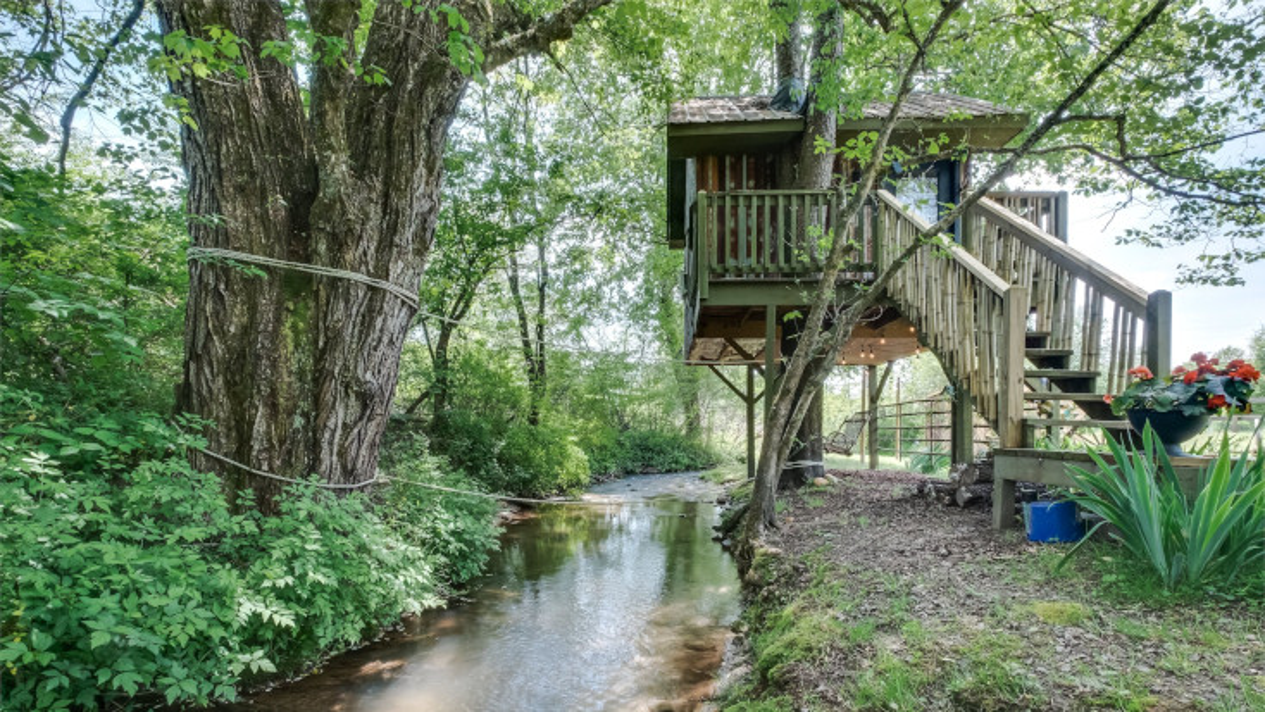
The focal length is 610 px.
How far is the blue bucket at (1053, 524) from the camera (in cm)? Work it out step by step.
Edges: (1024, 521), (1082, 521)
Physical span ≈ 33.5 cm
Span in pixels = 1082 − 1024 = 58 px
Distance from the camera = focal length × physical span ÷ span in pixels = 610 × 33.5 ÷ 58 = 352.3 cm
